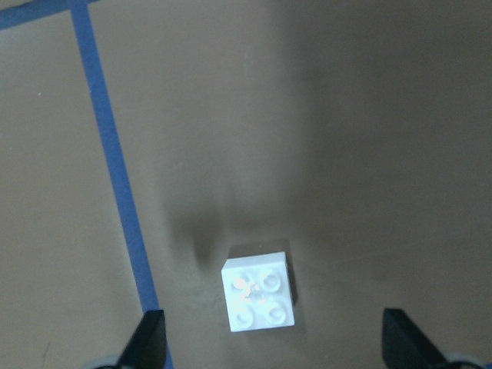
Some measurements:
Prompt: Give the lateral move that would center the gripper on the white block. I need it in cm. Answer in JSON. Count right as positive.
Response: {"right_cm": -0.8}

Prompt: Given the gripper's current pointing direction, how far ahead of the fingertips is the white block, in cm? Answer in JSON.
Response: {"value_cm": 1.6}

